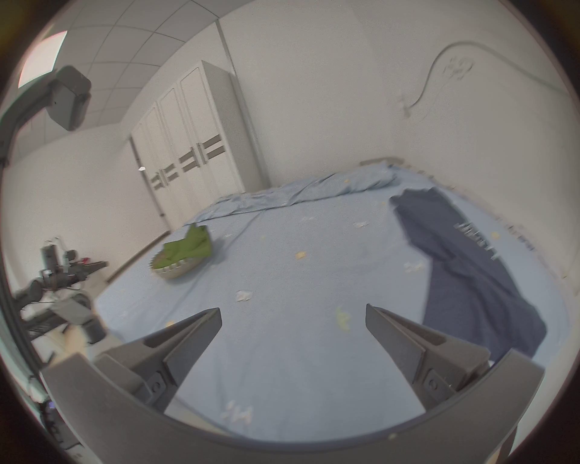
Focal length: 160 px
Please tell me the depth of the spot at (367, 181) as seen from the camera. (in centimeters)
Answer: Around 76.8 cm.
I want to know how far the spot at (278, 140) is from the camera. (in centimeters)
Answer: Around 168.5 cm.
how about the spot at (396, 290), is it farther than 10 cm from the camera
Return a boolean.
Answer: True
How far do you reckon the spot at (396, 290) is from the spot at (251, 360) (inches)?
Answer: Around 11.9 in.
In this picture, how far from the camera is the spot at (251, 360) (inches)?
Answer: Around 8.7 in.
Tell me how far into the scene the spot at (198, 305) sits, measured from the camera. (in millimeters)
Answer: Around 366 mm.
